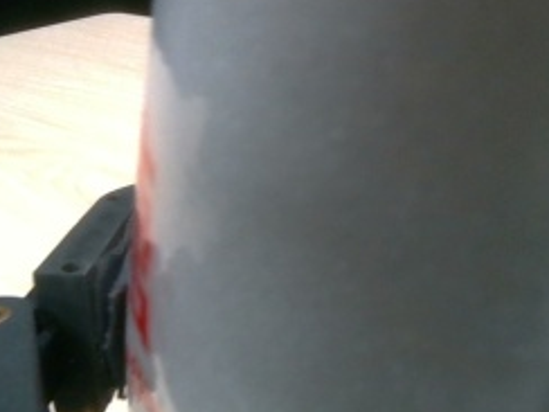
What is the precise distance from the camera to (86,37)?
0.560 metres

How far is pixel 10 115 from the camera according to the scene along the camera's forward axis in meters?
0.362

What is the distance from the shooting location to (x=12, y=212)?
25.2cm

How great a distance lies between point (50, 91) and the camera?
40.9 centimetres

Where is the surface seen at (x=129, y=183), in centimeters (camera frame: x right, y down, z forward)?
(-8.3, -1.3, 27.7)

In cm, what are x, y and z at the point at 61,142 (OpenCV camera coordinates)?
(-14.3, -4.2, 32.2)

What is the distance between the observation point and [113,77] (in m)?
0.433

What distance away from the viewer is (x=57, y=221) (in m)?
0.245

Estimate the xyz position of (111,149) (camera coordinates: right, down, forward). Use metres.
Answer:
(-0.106, -0.037, 0.312)

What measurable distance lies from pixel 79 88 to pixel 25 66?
10.2 cm

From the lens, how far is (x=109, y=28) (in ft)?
1.973

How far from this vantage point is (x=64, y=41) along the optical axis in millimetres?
548

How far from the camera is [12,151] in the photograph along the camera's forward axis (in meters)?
0.312

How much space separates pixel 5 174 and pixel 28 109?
10.8cm
